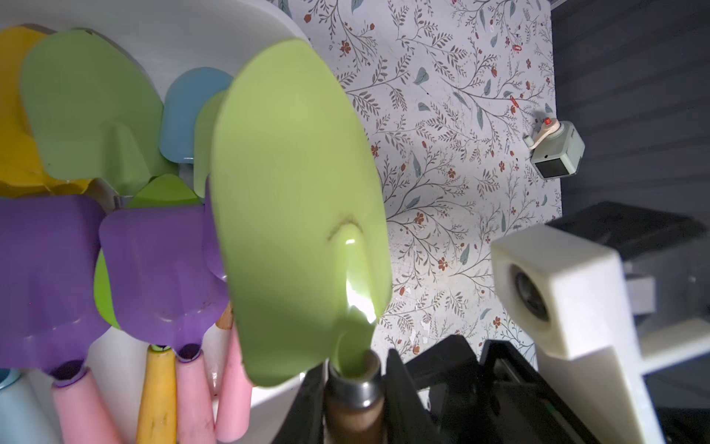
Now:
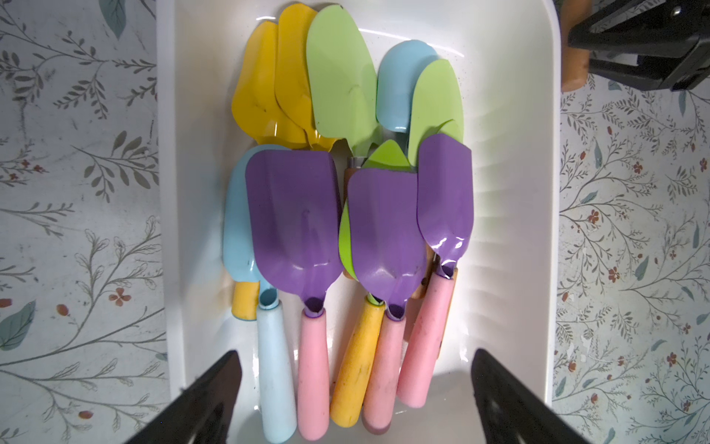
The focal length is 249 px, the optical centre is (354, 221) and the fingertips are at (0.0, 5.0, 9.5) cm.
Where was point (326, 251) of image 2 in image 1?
[72, 308]
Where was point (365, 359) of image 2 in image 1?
[158, 410]
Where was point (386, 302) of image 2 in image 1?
[171, 346]
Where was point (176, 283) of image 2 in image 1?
out of view
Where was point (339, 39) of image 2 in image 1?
[82, 70]
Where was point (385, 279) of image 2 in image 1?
[160, 325]
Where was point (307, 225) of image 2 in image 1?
[38, 285]
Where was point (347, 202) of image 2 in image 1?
[102, 248]
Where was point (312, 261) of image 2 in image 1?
[50, 323]
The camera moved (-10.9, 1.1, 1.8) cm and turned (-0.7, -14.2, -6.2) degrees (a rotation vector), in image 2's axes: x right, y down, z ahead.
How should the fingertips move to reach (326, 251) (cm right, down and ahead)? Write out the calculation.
Same point in image 1: (72, 308)
Lens distortion: small
Without the rotation = (72, 308) rotated by (0.7, 14.2, 6.2) degrees = (179, 266)
Parallax in x = 179 - 326 = -147 px
Pixels from centre = 179 - 354 = -175 px
Depth = (focal length * move right - pixels from centre * move ahead) / parallax = (249 * (-10.9) - (-175) * 1.8) / (-147) = (-2714.1 - (-315)) / (-147) = -2399.1 / (-147) = 16.3 cm
Right of the camera: about -1.8 cm
Down from the camera: about 1.8 cm
From the fingertips = (right, down, depth) - fingertips = (-1.8, 1.8, 16.3) - (0.0, 5.0, 9.5) = (-1.8, -3.2, 6.8) cm
Is that point where the fingertips would close? no
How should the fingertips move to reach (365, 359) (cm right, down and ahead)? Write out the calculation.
Same point in image 1: (158, 410)
Lens distortion: small
Without the rotation = (158, 410) rotated by (0.7, 14.2, 6.2) degrees = (229, 362)
Parallax in x = 229 - 365 = -136 px
Pixels from centre = 229 - 354 = -125 px
Depth = (focal length * move right - pixels from centre * move ahead) / parallax = (249 * (-10.9) - (-125) * 1.8) / (-136) = (-2714.1 - (-225)) / (-136) = -2489.1 / (-136) = 18.3 cm
Right of the camera: about 0.8 cm
Down from the camera: about 9.5 cm
From the fingertips = (right, down, depth) - fingertips = (0.8, 9.5, 18.3) - (0.0, 5.0, 9.5) = (0.8, 4.5, 8.8) cm
Is that point where the fingertips would close? no
